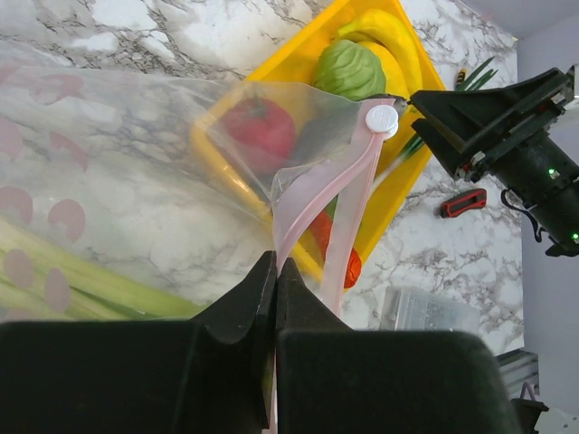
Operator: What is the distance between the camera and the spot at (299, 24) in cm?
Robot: 46.6 cm.
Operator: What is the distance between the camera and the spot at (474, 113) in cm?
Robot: 33.1 cm.
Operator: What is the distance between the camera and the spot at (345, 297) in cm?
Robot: 49.3 cm.
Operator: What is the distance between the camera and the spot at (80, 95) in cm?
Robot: 32.2 cm.
